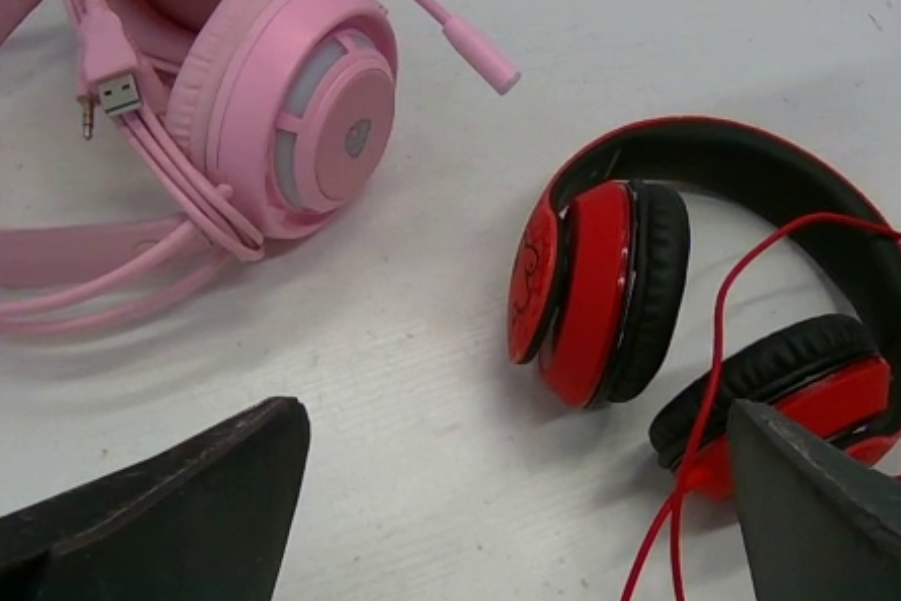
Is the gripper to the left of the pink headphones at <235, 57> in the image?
no
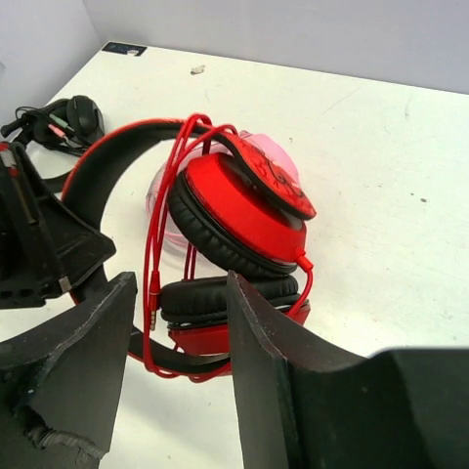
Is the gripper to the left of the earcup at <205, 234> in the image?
yes
